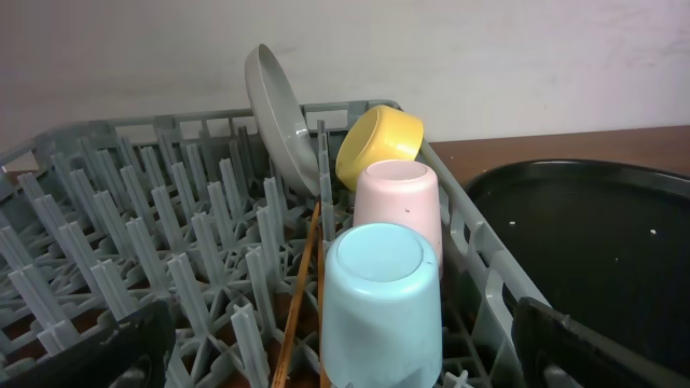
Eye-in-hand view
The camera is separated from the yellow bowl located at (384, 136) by 36.1 cm.
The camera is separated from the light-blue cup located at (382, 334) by 16.1 cm.
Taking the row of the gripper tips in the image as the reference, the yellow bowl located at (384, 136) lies above it.
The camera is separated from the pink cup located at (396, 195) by 23.1 cm.
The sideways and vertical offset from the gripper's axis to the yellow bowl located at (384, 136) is 4.0 cm right and 3.3 cm down.
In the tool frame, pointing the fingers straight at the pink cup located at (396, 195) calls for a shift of 3.4 cm right and 3.0 cm down.
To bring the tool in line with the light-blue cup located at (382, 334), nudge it right.
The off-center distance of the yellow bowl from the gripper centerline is 4.0 cm right.
